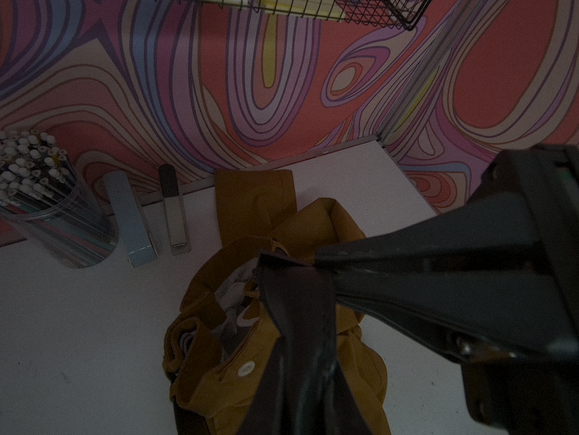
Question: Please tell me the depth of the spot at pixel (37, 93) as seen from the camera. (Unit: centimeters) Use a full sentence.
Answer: In this image, the depth of the spot at pixel (37, 93) is roughly 30.3 cm.

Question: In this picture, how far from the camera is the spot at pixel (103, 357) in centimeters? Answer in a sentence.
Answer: The distance between the camera and the spot at pixel (103, 357) comes out to 35.1 cm.

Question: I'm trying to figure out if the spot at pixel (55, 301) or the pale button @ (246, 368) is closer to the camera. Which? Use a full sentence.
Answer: Weighing the spot at pixel (55, 301) against the pale button @ (246, 368) for camera distance, the nearer is the pale button @ (246, 368).

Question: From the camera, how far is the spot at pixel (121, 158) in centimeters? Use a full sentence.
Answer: The estimated depth of the spot at pixel (121, 158) from the camera is 42.0 cm.

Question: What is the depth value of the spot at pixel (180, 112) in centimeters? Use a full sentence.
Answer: Along the camera's viewing axis, the spot at pixel (180, 112) is 41.6 cm out.

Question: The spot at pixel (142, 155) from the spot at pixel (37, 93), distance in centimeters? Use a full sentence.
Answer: Between the spot at pixel (142, 155) and the spot at pixel (37, 93), the distance is 14.5 cm.

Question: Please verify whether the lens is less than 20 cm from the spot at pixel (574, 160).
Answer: yes

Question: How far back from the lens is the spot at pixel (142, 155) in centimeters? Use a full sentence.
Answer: The estimated depth of the spot at pixel (142, 155) from the camera is 43.6 cm.

